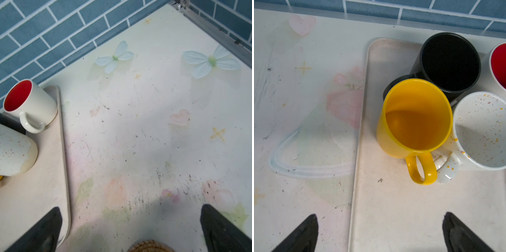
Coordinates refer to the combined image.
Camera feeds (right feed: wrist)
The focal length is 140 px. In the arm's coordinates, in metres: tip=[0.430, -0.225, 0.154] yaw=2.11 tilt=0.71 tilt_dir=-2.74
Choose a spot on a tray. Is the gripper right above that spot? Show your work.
Tray: pixel (423, 207)
Where the gripper would land: (367, 192)
Offset right in the image ≈ 0.092 m
Offset up in the image ≈ -0.024 m
Image right, in the arm's axes = (cos(yaw), sin(yaw)) = (cos(2.11), sin(2.11)) = (-0.513, 0.858)
Image up, in the arm's axes = (-sin(yaw), cos(yaw)) = (-0.858, -0.513)
Move = offset right · image right + offset up · image up = 0.092 · (-0.513, 0.858) + (-0.024) · (-0.858, -0.513) = (-0.027, 0.091) m
New position = tip + move = (0.430, -0.225) + (-0.027, 0.091) = (0.403, -0.134) m
Length of the move = √((-0.027)² + 0.091²) = 0.095 m
Lined up (within 0.02 m)? 0.095 ≥ 0.02, so no
